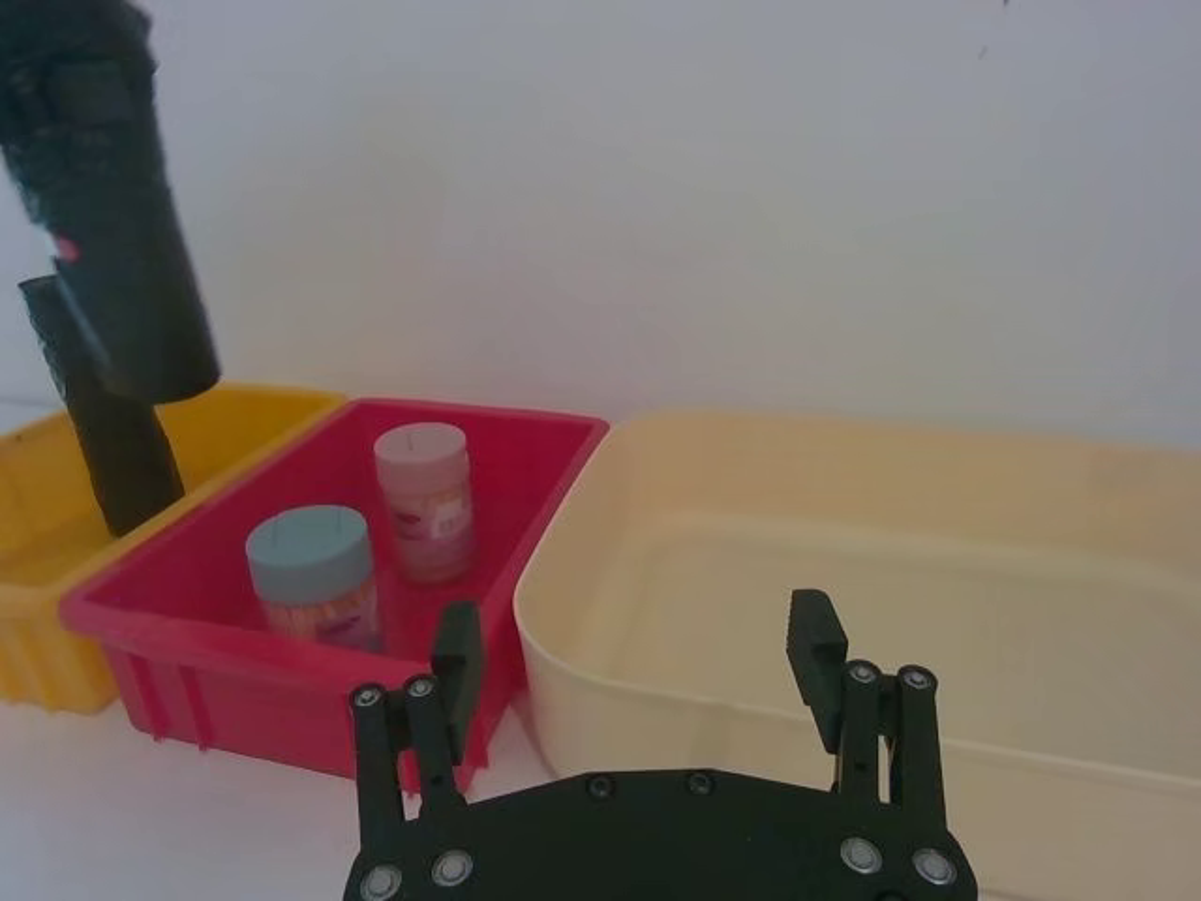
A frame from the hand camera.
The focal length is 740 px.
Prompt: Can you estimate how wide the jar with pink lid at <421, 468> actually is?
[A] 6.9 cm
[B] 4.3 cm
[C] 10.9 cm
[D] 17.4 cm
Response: [B]

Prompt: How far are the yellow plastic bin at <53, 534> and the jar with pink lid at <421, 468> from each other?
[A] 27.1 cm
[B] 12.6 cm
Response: [A]

